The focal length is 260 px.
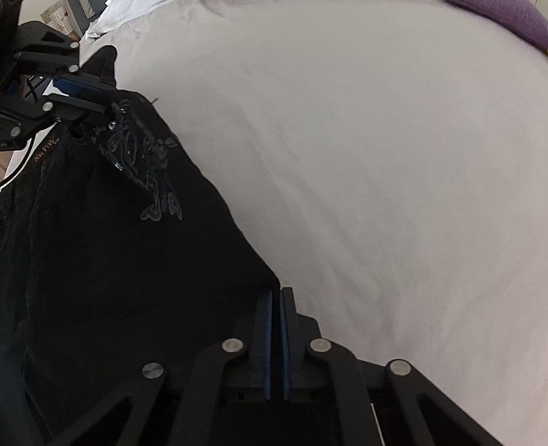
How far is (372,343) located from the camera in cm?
12.5

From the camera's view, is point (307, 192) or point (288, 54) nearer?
point (307, 192)

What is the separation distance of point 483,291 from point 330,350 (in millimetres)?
126

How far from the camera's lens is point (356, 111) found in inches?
7.45

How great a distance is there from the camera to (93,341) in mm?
137

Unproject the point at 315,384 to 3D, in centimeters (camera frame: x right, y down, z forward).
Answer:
(1.2, 4.6, 6.3)

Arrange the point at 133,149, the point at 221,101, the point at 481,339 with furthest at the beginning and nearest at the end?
the point at 221,101 → the point at 133,149 → the point at 481,339

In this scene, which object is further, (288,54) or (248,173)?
(288,54)

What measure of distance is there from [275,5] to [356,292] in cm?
44.4

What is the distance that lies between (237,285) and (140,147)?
12.3 centimetres

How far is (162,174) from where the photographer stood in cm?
17.3

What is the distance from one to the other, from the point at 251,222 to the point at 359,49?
231 mm

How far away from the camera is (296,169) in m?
0.176

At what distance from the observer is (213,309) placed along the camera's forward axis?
14.0 centimetres

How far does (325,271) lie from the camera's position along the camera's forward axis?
14.6cm

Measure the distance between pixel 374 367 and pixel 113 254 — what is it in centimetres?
17.8

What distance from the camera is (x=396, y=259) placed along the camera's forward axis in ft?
0.462

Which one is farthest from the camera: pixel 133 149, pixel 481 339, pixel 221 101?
pixel 221 101

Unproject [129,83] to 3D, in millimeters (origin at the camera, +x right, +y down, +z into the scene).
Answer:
(-202, -196, 284)

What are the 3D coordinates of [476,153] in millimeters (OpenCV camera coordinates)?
(164, -56, 157)

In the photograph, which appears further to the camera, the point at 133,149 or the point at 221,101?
the point at 221,101

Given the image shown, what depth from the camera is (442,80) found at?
0.194 metres

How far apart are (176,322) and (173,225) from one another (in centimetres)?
6.4
